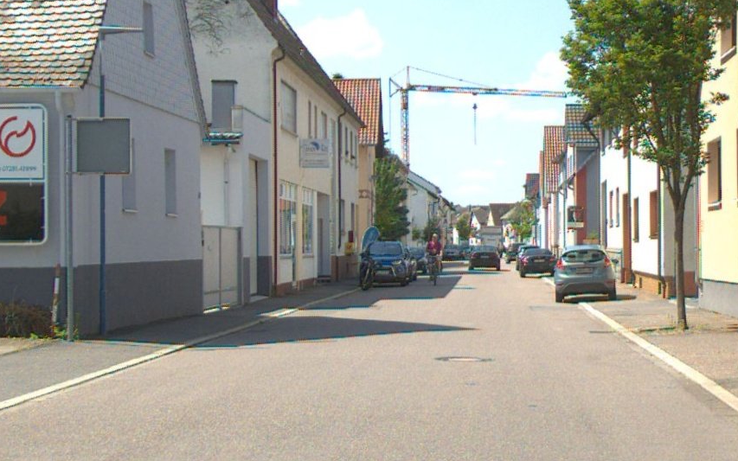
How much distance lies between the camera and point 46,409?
13.9 m

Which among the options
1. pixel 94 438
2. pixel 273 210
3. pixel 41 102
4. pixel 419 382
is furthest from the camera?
pixel 273 210

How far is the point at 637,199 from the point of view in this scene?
4513 centimetres

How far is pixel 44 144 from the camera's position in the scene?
23.0m

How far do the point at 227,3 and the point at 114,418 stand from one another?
96.3 ft

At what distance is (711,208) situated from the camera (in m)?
29.3

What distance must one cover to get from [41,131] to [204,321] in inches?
248

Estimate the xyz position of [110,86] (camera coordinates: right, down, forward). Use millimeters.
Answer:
(-4408, -2367, 24586)

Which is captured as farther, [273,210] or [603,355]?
[273,210]

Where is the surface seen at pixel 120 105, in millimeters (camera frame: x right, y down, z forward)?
(-4358, -2089, 25237)

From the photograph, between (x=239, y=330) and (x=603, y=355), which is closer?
(x=603, y=355)

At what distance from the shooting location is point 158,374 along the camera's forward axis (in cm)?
1737

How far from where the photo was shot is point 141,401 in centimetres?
1424

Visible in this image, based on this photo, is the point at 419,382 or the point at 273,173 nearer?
the point at 419,382

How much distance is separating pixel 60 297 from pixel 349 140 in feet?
134

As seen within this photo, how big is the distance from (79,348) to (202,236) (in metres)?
10.3

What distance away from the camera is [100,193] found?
2401 cm

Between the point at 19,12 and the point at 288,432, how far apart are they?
14846mm

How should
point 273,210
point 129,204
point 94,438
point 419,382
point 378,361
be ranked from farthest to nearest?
point 273,210, point 129,204, point 378,361, point 419,382, point 94,438

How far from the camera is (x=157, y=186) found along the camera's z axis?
27540 millimetres

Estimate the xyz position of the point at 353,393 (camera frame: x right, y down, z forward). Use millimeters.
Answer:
(-152, 1600, 14478)

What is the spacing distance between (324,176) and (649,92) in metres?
31.3

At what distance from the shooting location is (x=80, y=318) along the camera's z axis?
22.9m
